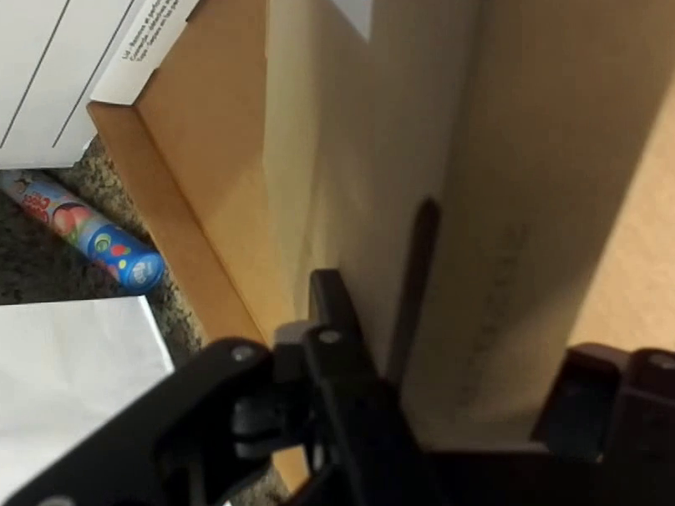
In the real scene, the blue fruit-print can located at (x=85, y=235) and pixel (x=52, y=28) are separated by 16 centimetres, point to point.
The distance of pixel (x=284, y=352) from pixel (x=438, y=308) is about 5 centimetres.
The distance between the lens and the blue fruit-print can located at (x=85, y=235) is 45 centimetres.
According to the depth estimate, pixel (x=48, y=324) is 36 centimetres from the camera.
